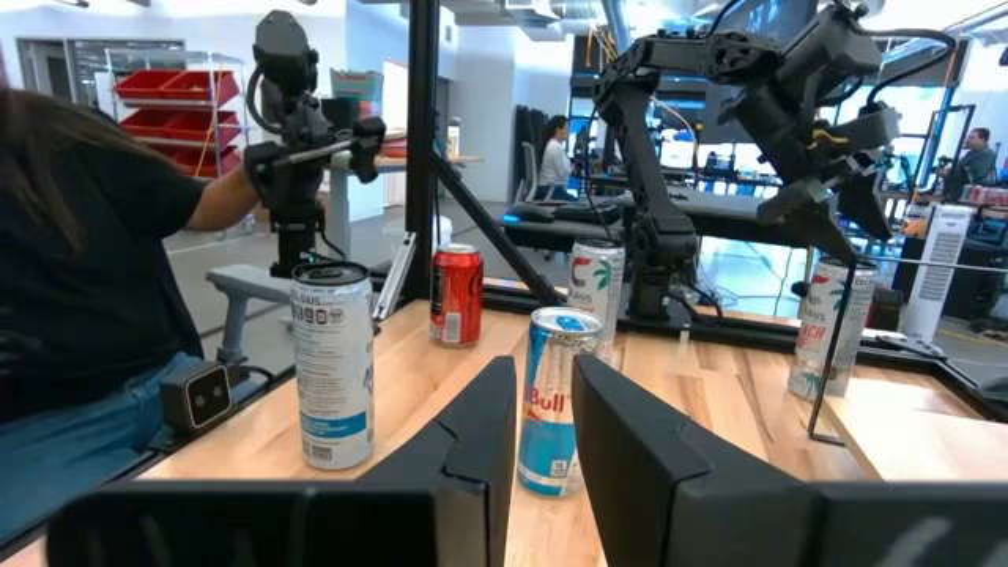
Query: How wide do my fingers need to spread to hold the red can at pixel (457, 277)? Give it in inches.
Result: 2.3in
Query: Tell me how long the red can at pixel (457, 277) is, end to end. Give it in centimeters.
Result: 12.4cm
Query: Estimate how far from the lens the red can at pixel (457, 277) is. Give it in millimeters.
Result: 600mm
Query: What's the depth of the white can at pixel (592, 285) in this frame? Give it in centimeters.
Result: 53.7cm
